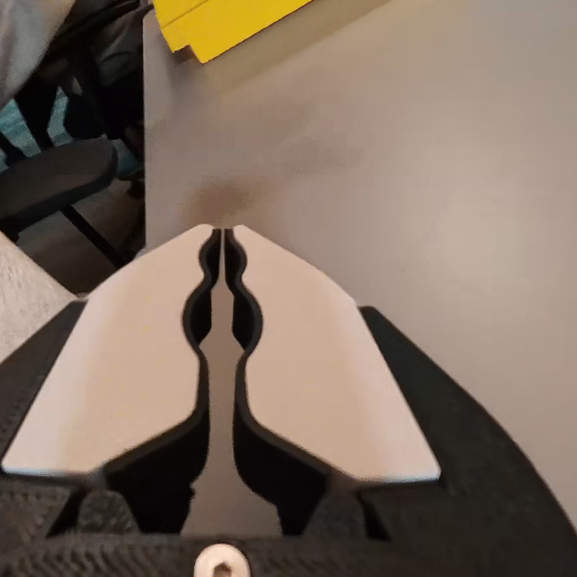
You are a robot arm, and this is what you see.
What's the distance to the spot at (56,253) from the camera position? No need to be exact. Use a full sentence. In this image, the depth of the spot at (56,253) is roughly 1.54 metres.
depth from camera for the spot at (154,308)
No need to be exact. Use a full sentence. The camera sees the spot at (154,308) at a depth of 0.09 metres.
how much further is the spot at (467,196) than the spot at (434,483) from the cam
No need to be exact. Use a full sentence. Along the depth axis, the spot at (467,196) lies beyond the spot at (434,483) by 0.16 metres.
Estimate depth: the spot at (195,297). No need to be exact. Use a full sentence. The camera depth at the spot at (195,297) is 0.10 metres.
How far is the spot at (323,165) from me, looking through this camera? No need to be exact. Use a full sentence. The spot at (323,165) sits 0.28 metres from the camera.
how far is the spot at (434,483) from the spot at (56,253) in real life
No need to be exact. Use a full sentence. The real-world distance between the spot at (56,253) and the spot at (434,483) is approximately 1.71 metres.
